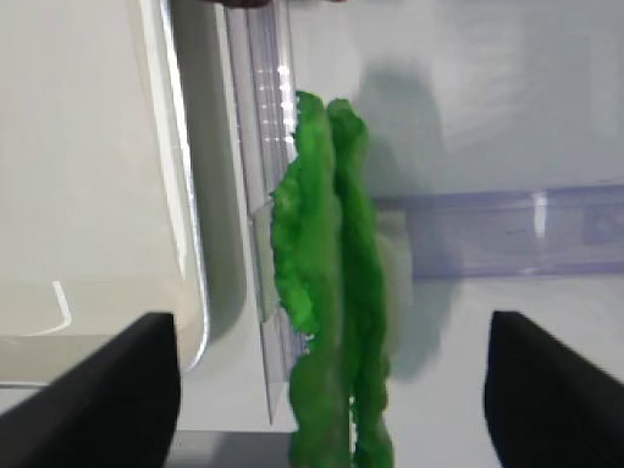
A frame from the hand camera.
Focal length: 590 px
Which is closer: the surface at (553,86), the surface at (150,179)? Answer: The surface at (553,86).
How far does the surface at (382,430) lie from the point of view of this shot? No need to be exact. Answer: About 144 mm.
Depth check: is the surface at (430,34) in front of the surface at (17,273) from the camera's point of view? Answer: Yes.
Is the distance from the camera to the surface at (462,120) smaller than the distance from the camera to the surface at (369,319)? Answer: No.
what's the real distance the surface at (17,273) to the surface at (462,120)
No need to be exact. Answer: About 191 mm.
